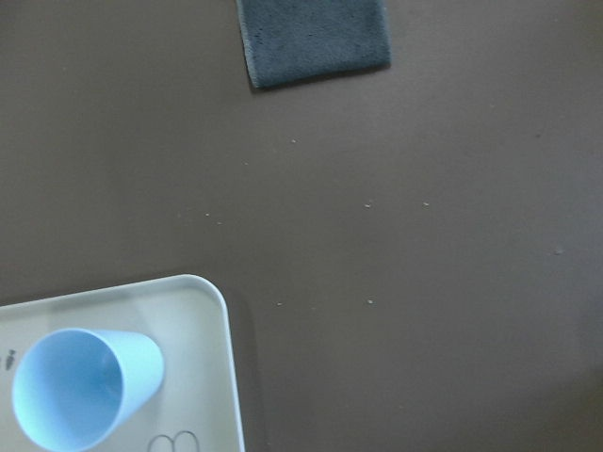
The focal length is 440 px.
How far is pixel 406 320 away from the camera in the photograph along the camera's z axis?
33.9 centimetres

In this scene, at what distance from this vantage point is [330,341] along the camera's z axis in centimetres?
34.3

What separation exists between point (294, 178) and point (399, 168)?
0.287ft

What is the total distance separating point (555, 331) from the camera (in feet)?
1.067

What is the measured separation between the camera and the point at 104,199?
0.384m

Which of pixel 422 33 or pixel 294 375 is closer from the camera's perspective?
pixel 294 375

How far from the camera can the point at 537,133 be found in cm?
34.9

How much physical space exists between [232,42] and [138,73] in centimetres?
9.1

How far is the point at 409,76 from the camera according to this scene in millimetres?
369

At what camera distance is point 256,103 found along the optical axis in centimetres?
38.2

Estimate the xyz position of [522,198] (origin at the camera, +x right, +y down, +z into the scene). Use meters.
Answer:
(0.173, -0.021, 0.343)

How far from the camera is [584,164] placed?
13.44 inches

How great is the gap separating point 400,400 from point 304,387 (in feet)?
0.242

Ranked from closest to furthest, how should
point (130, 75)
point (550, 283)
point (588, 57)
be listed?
point (550, 283) → point (588, 57) → point (130, 75)

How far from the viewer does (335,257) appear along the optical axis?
0.352 meters

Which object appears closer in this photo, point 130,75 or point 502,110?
point 502,110

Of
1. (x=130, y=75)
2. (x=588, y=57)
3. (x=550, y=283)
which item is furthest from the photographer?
(x=130, y=75)

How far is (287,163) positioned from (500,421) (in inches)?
10.14

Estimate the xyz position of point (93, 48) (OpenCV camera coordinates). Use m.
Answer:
(-0.197, -0.166, 0.409)

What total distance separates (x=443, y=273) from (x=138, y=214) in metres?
0.259

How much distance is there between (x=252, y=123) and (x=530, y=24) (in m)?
0.248

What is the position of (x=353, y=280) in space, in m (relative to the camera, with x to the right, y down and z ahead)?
(0.041, 0.044, 0.348)

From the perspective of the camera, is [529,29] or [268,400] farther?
[529,29]
